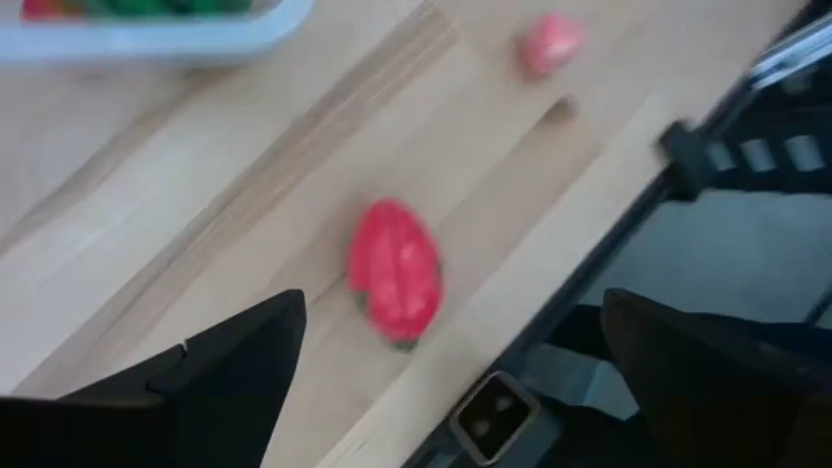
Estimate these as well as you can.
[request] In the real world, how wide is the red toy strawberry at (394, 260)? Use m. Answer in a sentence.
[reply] It's about 0.039 meters across.
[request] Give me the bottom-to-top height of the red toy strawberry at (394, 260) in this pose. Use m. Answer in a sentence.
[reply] I'd say 0.045 meters.
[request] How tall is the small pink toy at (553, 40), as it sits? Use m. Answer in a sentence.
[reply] Its top is 0.026 meters up.
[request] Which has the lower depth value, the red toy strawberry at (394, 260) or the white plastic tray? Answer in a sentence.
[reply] That's the white plastic tray.
